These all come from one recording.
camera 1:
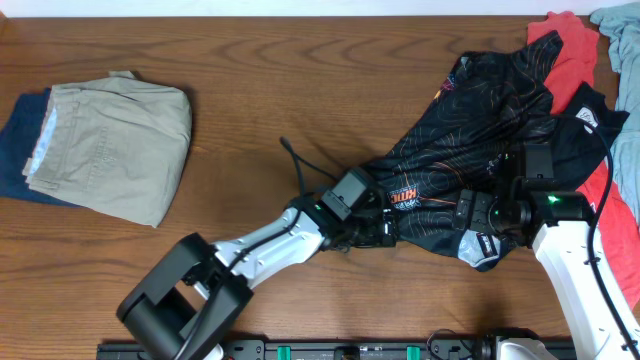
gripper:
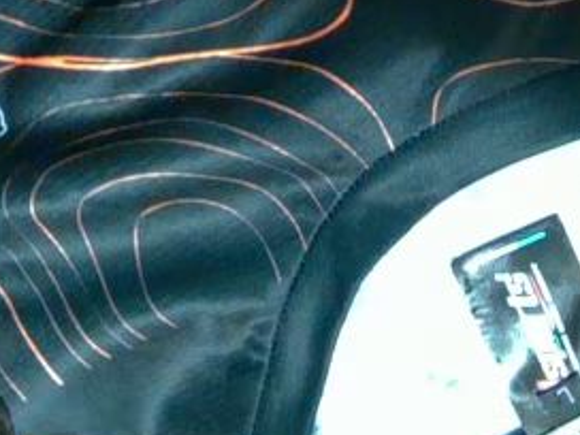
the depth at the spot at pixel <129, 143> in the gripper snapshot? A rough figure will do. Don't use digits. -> One hundred eighty millimetres
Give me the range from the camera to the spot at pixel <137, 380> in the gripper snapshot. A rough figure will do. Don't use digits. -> One hundred ninety-seven millimetres
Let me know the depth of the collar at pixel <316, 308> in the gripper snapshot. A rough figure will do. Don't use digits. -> One hundred eighty-four millimetres
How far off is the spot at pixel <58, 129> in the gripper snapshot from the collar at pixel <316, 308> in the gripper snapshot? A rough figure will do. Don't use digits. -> Eighty-two millimetres
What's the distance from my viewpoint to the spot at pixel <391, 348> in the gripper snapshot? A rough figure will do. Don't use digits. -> One hundred eighty-two millimetres
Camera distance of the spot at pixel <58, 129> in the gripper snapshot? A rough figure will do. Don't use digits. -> One hundred eighty-four millimetres
